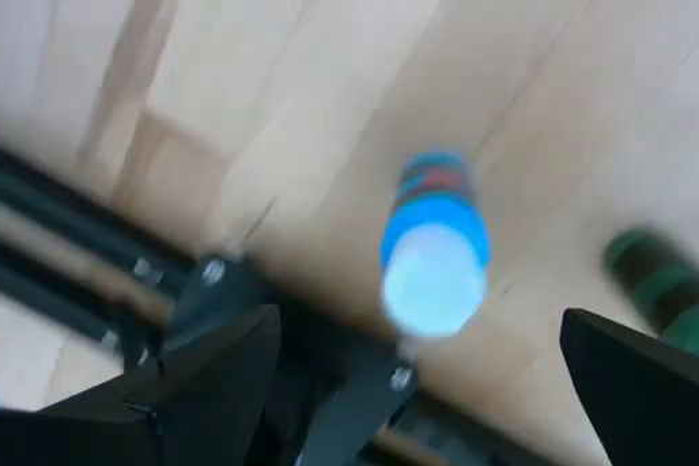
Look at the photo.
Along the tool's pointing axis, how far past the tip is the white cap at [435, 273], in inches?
0.4 in.
